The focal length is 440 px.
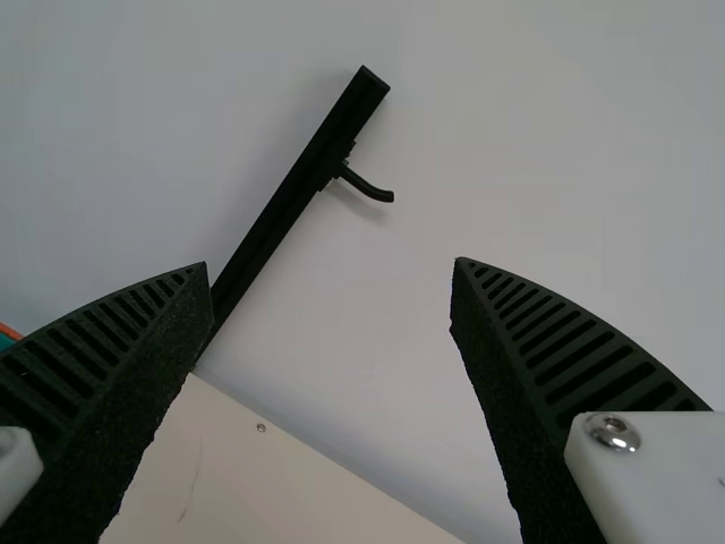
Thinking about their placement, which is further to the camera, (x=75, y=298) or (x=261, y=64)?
(x=75, y=298)

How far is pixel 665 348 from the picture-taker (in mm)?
607

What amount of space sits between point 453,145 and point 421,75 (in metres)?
0.090

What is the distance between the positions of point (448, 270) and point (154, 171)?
0.408m

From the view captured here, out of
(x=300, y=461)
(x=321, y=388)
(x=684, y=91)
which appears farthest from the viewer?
(x=321, y=388)

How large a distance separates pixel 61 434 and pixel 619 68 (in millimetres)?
602

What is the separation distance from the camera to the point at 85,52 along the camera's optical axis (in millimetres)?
529

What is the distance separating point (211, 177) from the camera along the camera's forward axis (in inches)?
22.51

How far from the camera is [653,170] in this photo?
0.531m

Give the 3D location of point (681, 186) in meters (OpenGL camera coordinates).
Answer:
(0.389, 0.096, -0.534)

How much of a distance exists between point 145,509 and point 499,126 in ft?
1.863

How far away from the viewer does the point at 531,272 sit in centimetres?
58.9

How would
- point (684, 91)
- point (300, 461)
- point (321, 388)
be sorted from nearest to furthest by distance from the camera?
point (684, 91), point (300, 461), point (321, 388)

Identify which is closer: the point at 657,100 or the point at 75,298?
the point at 657,100

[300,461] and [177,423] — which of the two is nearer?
[177,423]

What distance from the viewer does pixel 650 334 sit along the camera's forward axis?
0.603 m

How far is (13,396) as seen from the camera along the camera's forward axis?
71 mm

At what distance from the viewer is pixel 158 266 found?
61.8 cm

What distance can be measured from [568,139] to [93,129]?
592 millimetres

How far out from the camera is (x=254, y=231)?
1.779ft

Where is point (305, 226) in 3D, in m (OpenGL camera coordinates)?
(-0.076, 0.051, -0.586)

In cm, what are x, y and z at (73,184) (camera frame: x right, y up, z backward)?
(-38.7, 10.8, -58.5)

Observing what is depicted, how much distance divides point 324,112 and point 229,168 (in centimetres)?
14.2
